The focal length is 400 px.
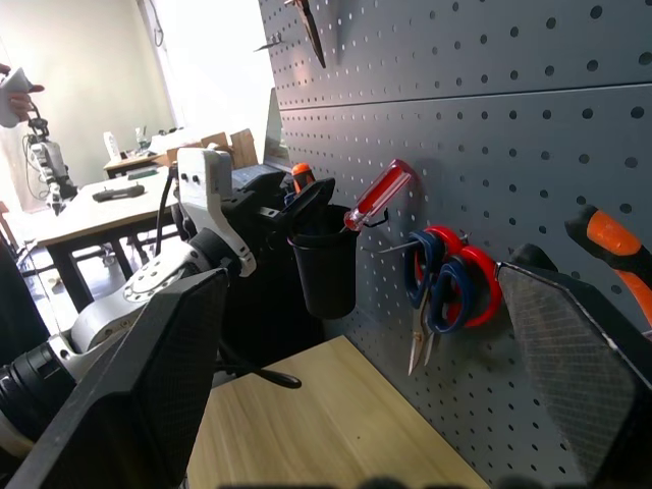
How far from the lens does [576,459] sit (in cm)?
7.5

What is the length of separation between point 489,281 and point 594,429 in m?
0.254

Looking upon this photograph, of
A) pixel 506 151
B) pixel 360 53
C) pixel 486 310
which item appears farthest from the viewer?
pixel 360 53

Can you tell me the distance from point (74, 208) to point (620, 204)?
1.548 meters

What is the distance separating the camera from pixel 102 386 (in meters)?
0.061

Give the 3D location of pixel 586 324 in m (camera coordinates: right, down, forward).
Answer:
(0.047, 0.014, 0.071)

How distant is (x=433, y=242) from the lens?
333 millimetres

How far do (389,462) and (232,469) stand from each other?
18.6 cm

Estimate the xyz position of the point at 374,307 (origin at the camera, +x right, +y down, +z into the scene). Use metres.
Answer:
(0.073, 0.084, 0.553)

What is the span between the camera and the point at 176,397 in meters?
0.073

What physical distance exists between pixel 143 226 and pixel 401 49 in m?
1.014

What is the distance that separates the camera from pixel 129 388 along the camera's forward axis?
2.41 inches

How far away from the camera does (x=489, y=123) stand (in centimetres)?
27.4

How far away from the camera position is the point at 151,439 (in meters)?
0.066

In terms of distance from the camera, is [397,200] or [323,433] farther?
[323,433]

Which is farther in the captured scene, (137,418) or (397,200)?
(397,200)

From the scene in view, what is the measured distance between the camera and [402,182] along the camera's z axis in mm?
372

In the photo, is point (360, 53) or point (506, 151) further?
point (360, 53)

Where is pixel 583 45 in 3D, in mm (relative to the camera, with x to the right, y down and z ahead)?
(135, -104, 204)

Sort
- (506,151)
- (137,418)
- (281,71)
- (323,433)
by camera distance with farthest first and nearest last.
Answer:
1. (281,71)
2. (323,433)
3. (506,151)
4. (137,418)

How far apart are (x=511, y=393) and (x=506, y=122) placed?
0.219 meters

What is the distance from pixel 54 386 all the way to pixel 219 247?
0.497 feet

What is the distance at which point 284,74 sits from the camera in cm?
61.1
